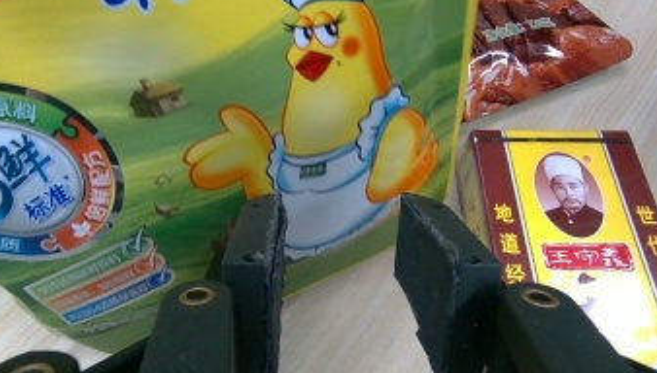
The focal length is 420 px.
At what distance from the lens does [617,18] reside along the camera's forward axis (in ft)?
0.742

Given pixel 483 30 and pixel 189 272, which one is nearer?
pixel 189 272

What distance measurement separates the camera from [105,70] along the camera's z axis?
82 millimetres

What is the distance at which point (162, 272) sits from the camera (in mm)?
120

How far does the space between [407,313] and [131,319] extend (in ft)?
0.301

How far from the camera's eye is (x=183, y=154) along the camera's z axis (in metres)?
0.100

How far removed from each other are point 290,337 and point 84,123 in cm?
9.7

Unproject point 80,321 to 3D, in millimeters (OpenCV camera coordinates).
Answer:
(-70, 38, 114)

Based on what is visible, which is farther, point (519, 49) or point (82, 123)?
point (519, 49)

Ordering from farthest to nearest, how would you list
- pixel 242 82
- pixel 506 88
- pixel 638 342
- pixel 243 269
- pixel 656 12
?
pixel 656 12 → pixel 506 88 → pixel 638 342 → pixel 242 82 → pixel 243 269

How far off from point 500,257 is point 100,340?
127mm

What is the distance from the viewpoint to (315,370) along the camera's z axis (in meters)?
0.141

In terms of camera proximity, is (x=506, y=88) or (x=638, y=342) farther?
(x=506, y=88)

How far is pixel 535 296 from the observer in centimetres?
6.8

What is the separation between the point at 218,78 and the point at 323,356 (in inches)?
3.90

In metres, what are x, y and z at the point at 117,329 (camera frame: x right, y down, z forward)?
(-0.062, 0.042, 0.118)

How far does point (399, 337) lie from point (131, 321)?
0.289 ft

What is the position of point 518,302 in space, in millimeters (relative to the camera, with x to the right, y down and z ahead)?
(29, 18, 66)

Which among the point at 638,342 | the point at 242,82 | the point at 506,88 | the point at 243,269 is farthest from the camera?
the point at 506,88

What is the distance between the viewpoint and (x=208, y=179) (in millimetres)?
108

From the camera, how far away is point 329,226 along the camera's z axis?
13.7 cm

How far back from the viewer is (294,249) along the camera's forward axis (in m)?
0.136
